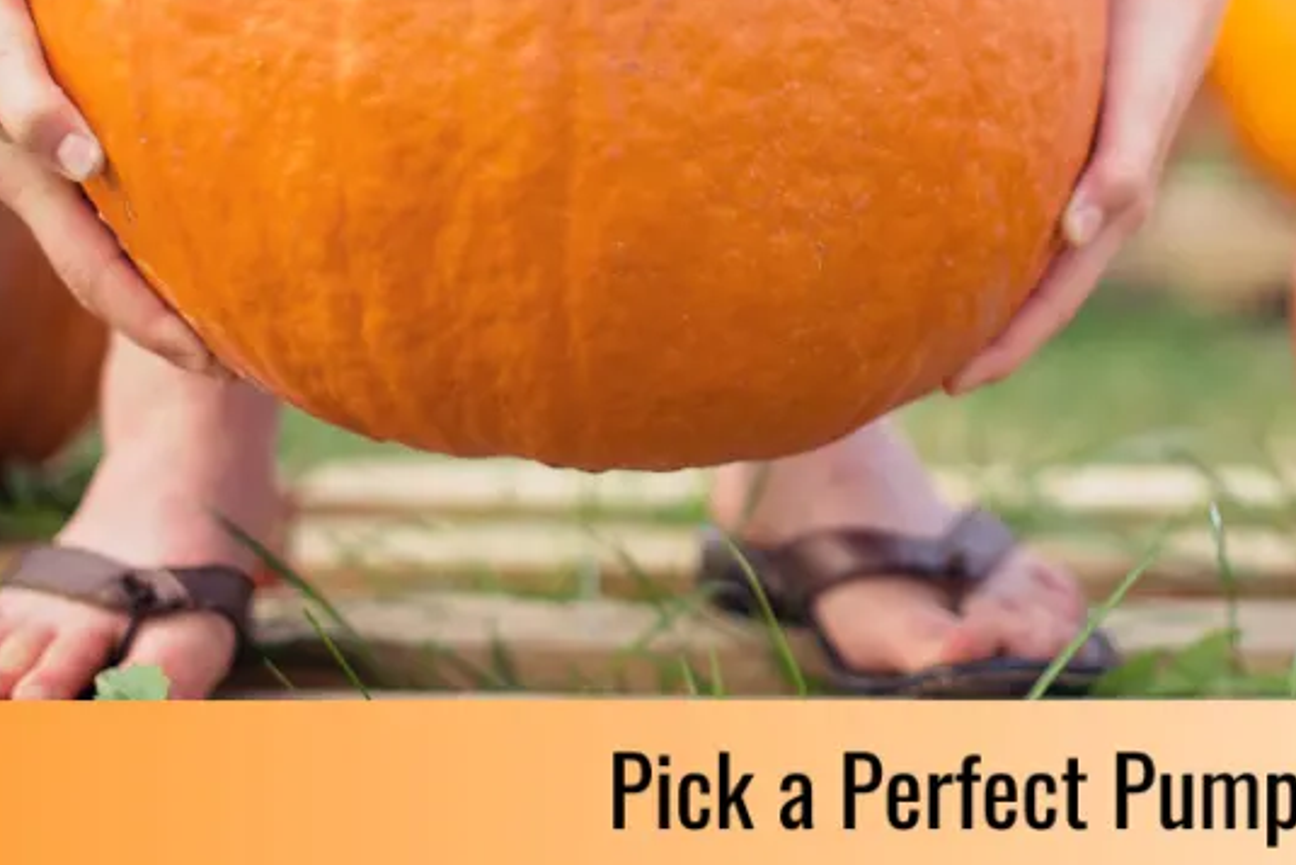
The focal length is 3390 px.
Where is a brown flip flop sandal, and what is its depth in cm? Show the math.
Position in the image: (907, 560)
Endpoints: (703, 556), (1115, 660)
Span in pixels = sqrt((1115 - 703)^2 + (660 - 556)^2) = 425 px
Real span: about 16.1 cm
Distance = focal length * real span / span in pixels = 3390 * 16.1 / 425 = 128.4 cm
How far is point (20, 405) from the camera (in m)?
1.489
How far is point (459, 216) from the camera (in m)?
1.031
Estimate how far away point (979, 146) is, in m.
1.067
